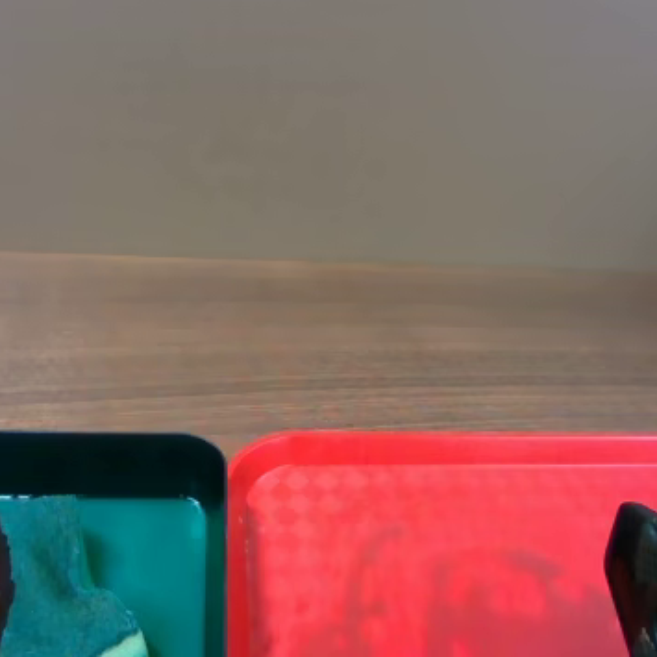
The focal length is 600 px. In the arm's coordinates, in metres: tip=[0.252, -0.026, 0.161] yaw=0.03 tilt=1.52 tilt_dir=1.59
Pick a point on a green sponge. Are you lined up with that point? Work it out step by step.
Green sponge: at (73, 620)
Spot straight below the gripper: below the picture
Offset right in the picture: about -0.074 m
Offset up in the picture: about 0.076 m
Picture right, in the arm's axes = (cos(yaw), sin(yaw)) = (cos(0.03), sin(0.03)) = (1.000, 0.030)
Picture up, in the arm's axes = (-sin(yaw), cos(yaw)) = (-0.030, 1.000)
Move = offset right * picture right + offset up * picture up = -0.074 * (1.000, 0.030) + 0.076 * (-0.030, 1.000) = (-0.076, 0.074) m
New position = tip + move = (0.252, -0.026) + (-0.076, 0.074) = (0.176, 0.048) m
Distance to move = sqrt((-0.076)^2 + 0.074^2) = 0.106 m
Lined up (within 0.02 m)? 0.106 >= 0.02, so no
